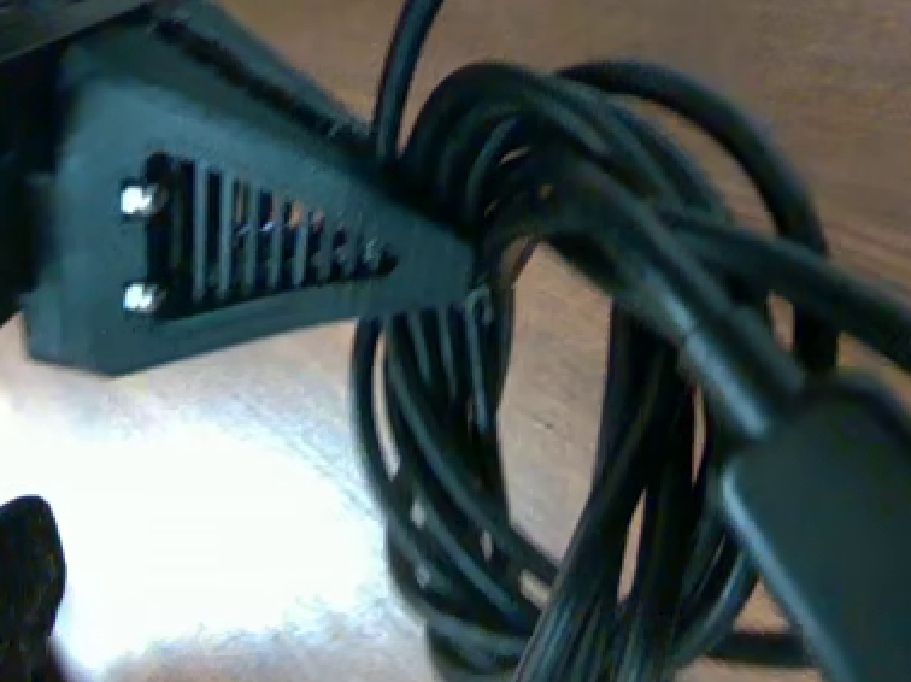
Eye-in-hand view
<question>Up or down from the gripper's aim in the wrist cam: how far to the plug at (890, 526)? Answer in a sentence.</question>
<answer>Moving 2.4 centimetres up aligns it.</answer>
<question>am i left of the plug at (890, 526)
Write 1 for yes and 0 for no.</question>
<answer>1</answer>
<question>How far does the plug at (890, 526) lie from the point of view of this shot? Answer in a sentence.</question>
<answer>That's 6.5 centimetres.</answer>
